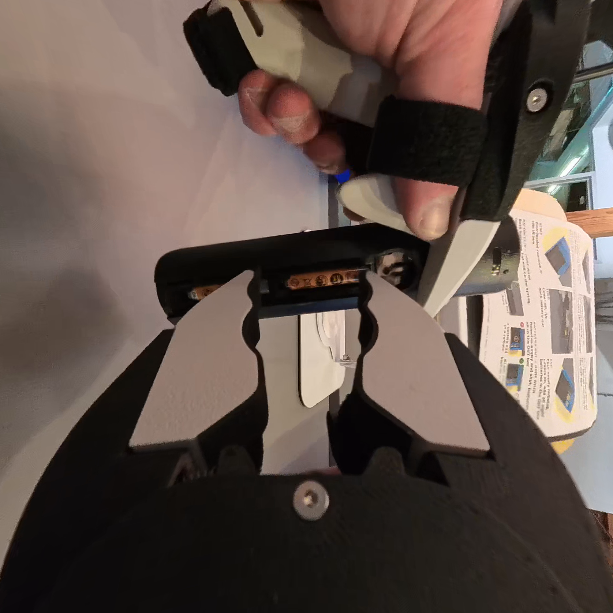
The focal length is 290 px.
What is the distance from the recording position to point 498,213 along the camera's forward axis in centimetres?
10.1

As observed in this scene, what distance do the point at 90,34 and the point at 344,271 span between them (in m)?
0.180

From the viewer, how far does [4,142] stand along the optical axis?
12.1 centimetres

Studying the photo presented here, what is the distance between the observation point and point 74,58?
143mm

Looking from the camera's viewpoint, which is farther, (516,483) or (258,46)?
(258,46)

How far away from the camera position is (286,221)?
33.5 cm

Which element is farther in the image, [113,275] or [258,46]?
[113,275]

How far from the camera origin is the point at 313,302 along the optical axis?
14.3cm

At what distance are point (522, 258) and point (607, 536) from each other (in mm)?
7279

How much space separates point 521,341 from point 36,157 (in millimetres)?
447

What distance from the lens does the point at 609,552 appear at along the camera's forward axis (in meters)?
4.764

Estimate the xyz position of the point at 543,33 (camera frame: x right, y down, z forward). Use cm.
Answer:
(6.5, -7.5, 7.6)

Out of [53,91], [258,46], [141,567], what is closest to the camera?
[141,567]

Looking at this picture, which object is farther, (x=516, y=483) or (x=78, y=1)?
(x=78, y=1)

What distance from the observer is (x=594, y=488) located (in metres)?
3.546

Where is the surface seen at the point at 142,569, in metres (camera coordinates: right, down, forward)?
(-0.023, 0.037, 0.044)

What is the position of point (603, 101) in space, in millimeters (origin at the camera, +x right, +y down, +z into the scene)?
(2998, -2071, 2816)

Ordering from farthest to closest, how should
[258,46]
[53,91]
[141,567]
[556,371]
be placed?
[556,371], [53,91], [258,46], [141,567]

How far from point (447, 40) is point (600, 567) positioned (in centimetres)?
11.5

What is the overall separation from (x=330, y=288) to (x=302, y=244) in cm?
2.5

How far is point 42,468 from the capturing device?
0.135m

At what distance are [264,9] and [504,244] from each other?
0.129 m

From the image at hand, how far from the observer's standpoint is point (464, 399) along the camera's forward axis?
7.2 cm
